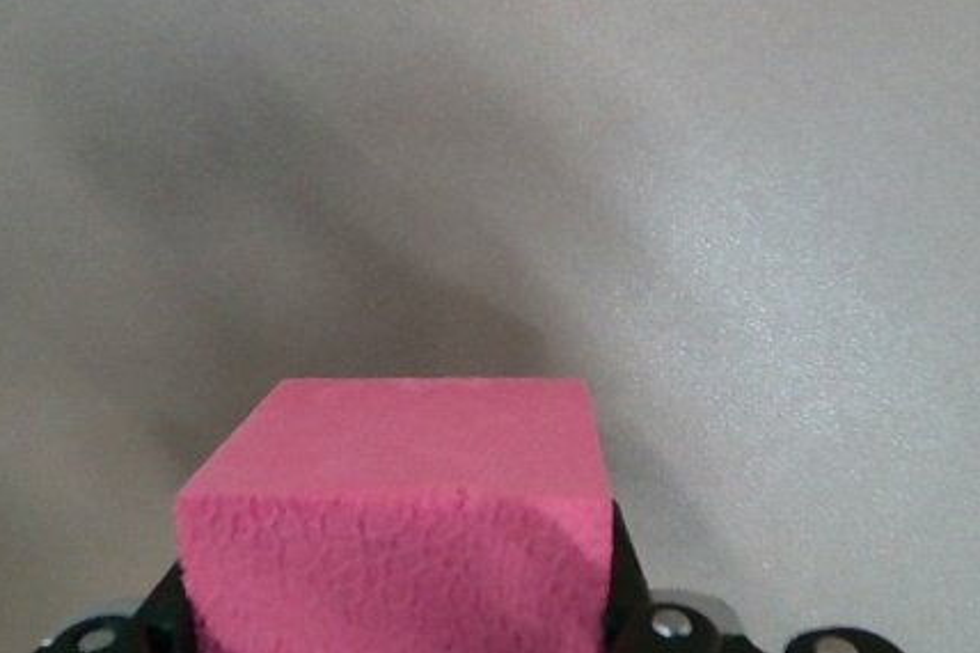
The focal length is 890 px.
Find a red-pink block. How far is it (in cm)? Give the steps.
Position in the image: (394, 544)
Edges: (184, 570), (610, 570)
Size in the image = 610 − 184 = 426 px
Real size ≈ 5.6 cm
Depth = focal length × real size / size in the image = 890 × 5.6 / 426 = 11.7 cm
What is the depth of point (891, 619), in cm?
20.1
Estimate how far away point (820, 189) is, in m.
0.199
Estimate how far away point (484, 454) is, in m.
0.129
